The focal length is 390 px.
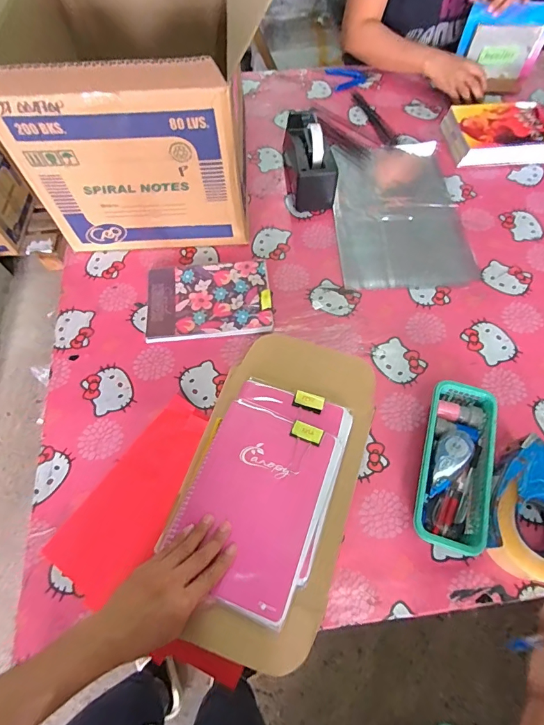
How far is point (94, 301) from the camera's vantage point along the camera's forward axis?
735 mm

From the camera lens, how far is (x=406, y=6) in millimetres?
1052

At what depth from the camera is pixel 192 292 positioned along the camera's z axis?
2.371 ft

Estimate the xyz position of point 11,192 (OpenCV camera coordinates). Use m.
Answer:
(-1.250, -0.815, 1.892)

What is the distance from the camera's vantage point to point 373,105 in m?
1.02

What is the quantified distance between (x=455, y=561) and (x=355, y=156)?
0.83 metres

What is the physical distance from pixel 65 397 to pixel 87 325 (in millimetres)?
141

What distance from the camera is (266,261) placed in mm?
758

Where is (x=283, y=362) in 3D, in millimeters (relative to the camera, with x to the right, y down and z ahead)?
(17, 0, 572)

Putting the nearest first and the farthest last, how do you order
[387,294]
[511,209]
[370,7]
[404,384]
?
[404,384] < [387,294] < [511,209] < [370,7]

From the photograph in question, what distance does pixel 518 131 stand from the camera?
0.87m

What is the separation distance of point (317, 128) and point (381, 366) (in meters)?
0.47

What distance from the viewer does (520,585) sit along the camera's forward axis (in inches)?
20.33

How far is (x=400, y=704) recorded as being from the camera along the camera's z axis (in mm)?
1263

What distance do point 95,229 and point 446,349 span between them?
66.6cm

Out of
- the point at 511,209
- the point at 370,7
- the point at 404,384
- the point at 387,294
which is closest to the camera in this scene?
the point at 404,384

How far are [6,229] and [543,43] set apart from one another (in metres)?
2.16

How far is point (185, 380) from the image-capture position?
0.65 m

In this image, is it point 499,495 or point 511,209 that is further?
point 511,209

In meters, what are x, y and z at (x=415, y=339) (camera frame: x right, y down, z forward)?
(0.247, -0.039, 0.681)

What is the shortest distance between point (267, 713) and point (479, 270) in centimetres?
141.8

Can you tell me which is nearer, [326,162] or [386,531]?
[386,531]
